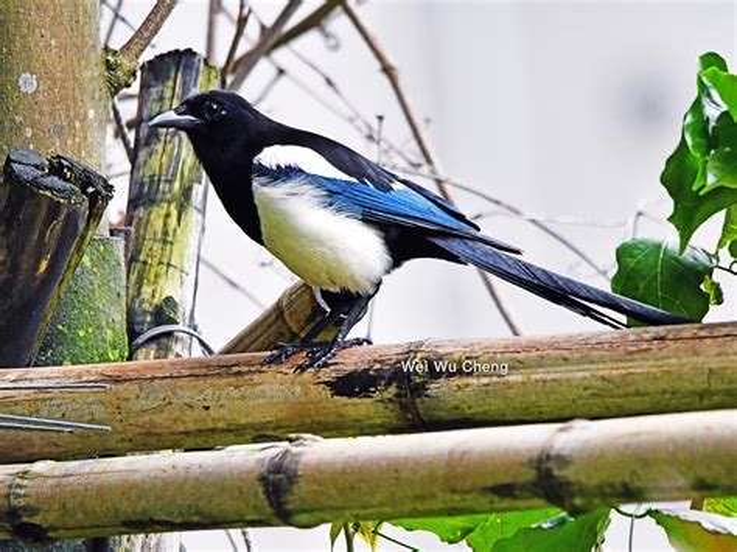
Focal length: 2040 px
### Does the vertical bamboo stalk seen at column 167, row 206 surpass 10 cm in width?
no

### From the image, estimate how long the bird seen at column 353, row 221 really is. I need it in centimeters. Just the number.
45

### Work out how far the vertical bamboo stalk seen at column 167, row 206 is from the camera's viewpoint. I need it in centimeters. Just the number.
157

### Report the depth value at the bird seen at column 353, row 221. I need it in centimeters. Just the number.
159

